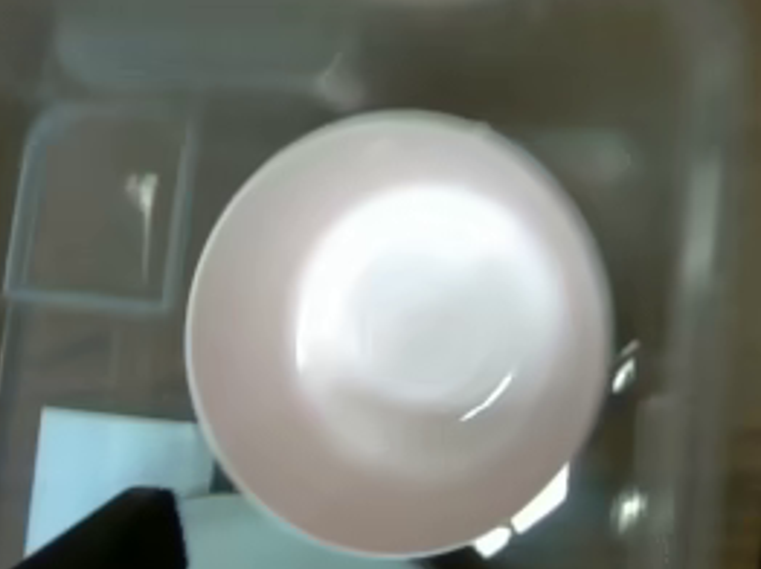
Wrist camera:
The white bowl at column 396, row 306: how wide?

12.4 centimeters, roughly.

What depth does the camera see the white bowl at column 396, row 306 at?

It's about 27.7 centimeters away.

